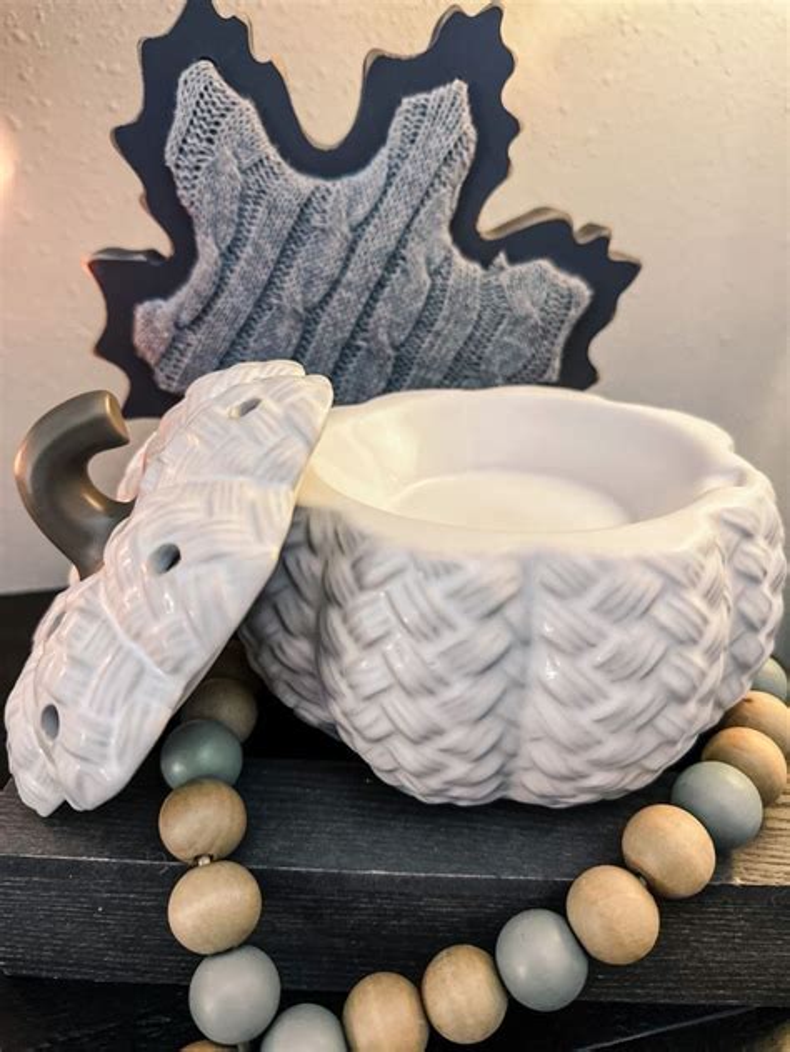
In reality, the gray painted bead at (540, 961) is 2.0cm wide.
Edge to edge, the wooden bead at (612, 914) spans 2.0cm.
